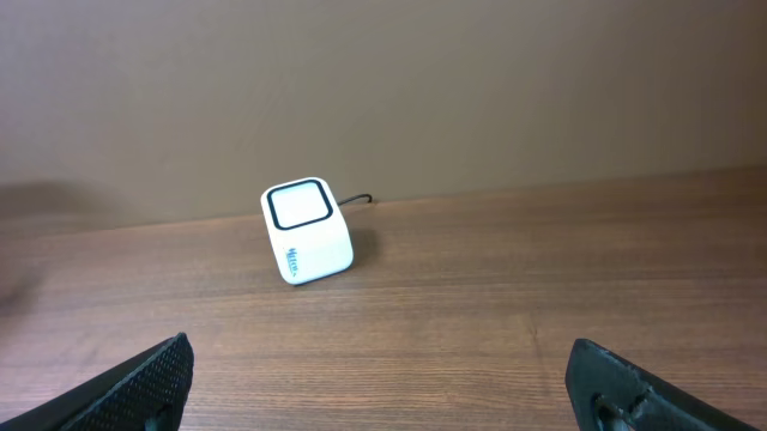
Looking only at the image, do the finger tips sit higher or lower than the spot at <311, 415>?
higher

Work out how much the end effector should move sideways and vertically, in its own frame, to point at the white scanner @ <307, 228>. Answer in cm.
8.7 left and 13.2 down

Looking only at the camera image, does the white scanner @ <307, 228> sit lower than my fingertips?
no

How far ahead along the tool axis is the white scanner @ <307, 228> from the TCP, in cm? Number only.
33.6

